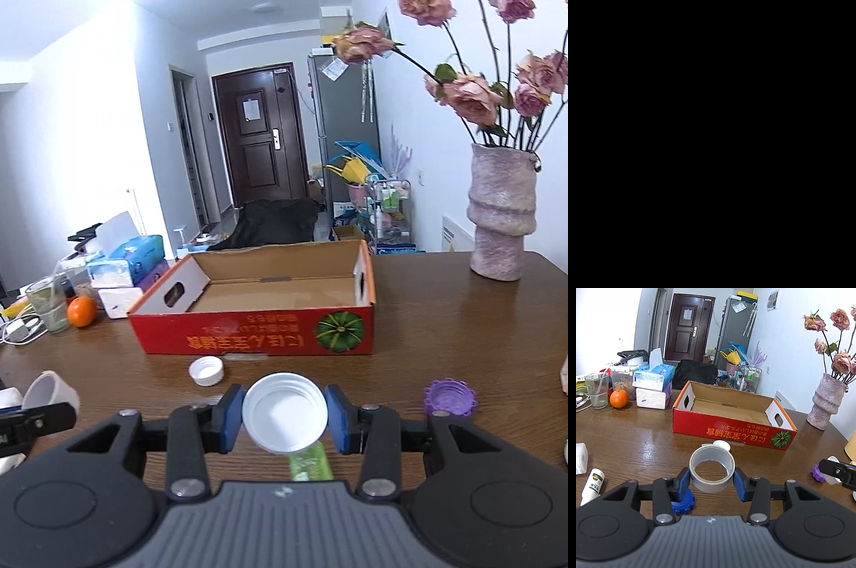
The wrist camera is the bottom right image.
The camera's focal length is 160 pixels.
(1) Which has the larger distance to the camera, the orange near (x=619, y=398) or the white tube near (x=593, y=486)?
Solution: the orange
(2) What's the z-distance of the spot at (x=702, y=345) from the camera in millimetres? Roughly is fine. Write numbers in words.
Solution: four thousand one hundred ninety-nine millimetres
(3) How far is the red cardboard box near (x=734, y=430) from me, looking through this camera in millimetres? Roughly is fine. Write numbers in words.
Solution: three hundred ninety-four millimetres
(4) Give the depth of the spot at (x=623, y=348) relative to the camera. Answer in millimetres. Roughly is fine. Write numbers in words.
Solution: two thousand one hundred thirty-seven millimetres
